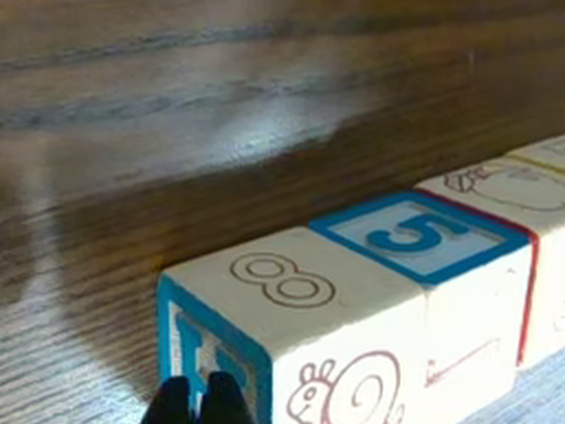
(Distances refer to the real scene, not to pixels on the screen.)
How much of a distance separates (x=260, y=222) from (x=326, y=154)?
0.02 meters

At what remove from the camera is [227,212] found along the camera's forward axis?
0.12 meters

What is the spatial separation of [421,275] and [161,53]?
0.179ft

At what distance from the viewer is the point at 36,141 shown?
0.10 m

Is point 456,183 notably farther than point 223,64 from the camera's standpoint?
Yes

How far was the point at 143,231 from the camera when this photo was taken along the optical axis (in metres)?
0.11

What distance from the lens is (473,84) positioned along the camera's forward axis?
15.7 centimetres

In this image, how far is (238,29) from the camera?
0.11m

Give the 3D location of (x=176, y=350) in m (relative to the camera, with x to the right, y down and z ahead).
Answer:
(-0.018, 0.023, 0.118)

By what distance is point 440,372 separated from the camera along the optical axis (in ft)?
0.41

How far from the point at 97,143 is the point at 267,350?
38 mm

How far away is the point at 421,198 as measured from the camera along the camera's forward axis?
5.78 inches

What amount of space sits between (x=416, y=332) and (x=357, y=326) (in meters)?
0.01

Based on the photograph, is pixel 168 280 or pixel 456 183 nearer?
pixel 168 280

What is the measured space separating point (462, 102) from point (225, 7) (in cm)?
6.7

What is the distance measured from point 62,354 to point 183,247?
26 mm

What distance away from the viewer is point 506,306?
0.13m

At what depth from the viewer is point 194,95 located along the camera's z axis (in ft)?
0.37

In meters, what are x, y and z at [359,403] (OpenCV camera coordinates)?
(0.011, 0.029, 0.113)

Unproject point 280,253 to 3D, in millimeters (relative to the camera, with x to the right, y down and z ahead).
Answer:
(-1, 7, 124)
